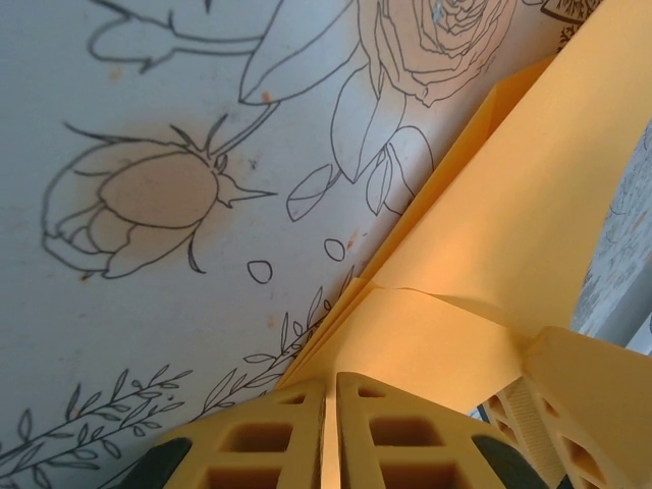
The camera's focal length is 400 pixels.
Out of the surface at (579, 329) and the surface at (375, 203), which is closer in?
(A) the surface at (375, 203)
(B) the surface at (579, 329)
Answer: A
Distance from camera to the surface at (481, 43): does it exceed 0.1m?
(A) No
(B) Yes
Answer: A
Report the depth difference of the surface at (339, 346) with respect to the surface at (172, 369).
(A) 0.070m
(B) 0.044m
(C) 0.027m
(D) 0.111m
Answer: C
Give an estimate of the distance between the surface at (339, 346) and the surface at (402, 428).
Answer: 0.022m.
Give the depth of the surface at (402, 428) relative to the camera.
(A) 0.072m
(B) 0.044m
Answer: A
